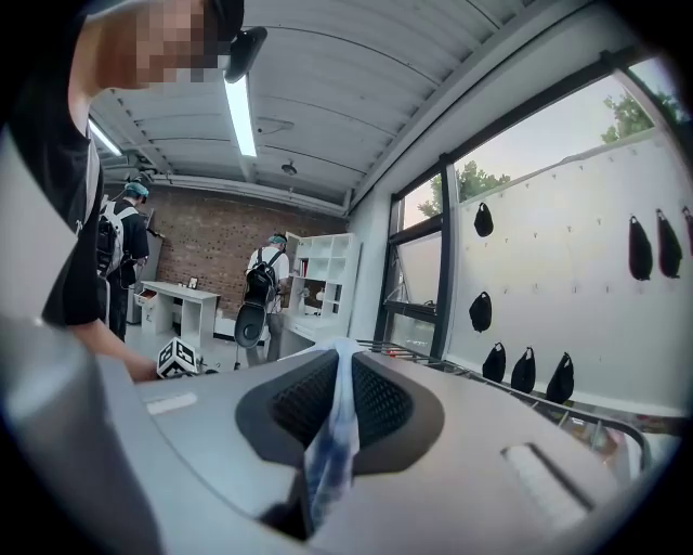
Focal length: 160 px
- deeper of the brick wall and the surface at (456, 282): the brick wall
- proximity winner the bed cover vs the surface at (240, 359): no bed cover visible
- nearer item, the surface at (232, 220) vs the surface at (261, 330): the surface at (261, 330)
